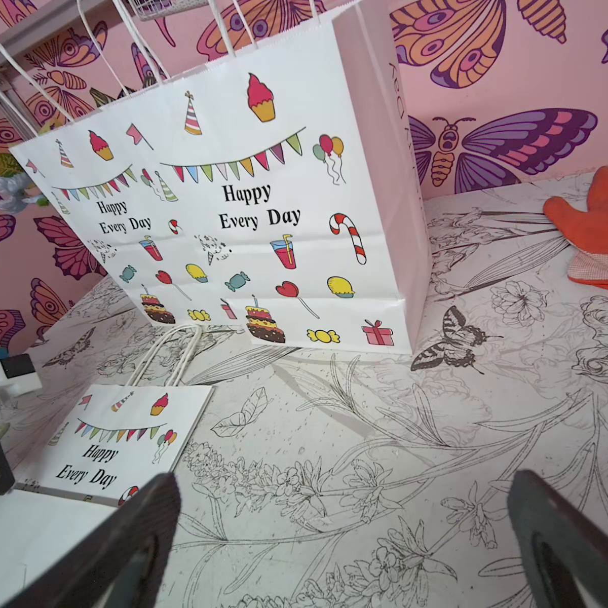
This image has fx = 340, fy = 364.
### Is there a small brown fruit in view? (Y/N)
N

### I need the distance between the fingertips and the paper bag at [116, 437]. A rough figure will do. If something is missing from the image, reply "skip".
Around 16 inches, I'd say.

